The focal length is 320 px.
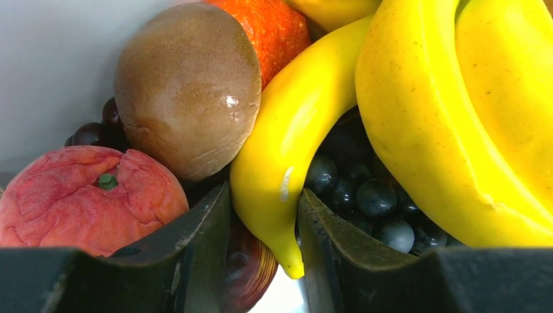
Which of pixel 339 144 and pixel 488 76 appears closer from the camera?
pixel 488 76

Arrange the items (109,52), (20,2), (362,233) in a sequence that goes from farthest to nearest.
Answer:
(109,52) → (20,2) → (362,233)

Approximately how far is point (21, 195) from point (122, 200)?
2.9 cm

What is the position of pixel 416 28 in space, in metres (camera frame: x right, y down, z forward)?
(0.042, -0.038, 0.095)

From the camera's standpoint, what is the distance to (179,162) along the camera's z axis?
126 mm

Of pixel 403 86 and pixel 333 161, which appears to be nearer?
pixel 403 86

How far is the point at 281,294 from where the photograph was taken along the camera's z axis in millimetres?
219

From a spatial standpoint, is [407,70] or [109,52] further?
[109,52]

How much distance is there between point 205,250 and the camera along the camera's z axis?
0.100 meters

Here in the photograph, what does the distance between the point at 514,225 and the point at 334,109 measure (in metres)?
0.075

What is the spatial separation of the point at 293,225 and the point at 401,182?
0.053 metres

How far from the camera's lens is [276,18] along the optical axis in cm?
15.8

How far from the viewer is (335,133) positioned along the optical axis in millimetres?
164

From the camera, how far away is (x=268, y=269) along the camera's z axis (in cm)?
15.9

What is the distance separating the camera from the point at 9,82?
124mm

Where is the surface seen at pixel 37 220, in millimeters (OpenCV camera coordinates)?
(-68, 18, 87)

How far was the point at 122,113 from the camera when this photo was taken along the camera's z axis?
0.419ft

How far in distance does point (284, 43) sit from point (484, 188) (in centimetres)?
11.0

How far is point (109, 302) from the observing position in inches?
1.88

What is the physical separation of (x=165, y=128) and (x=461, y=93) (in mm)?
102

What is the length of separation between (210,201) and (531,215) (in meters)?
0.104

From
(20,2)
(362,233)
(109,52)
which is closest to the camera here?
(362,233)

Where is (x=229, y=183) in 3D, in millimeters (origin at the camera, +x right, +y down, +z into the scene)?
(-22, 12, 146)
